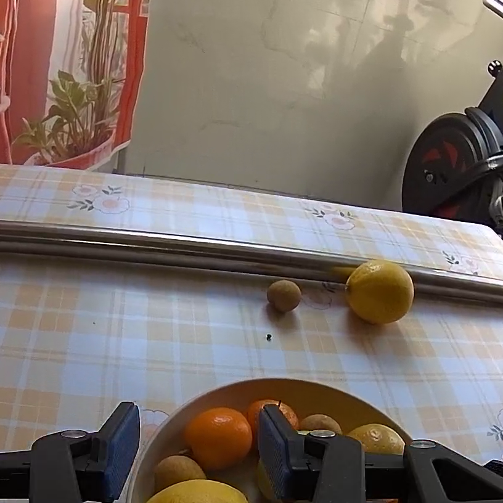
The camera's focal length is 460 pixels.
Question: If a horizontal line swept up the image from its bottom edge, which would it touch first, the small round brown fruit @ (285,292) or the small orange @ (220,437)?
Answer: The small orange

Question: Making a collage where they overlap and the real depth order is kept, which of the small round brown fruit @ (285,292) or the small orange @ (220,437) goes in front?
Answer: The small orange

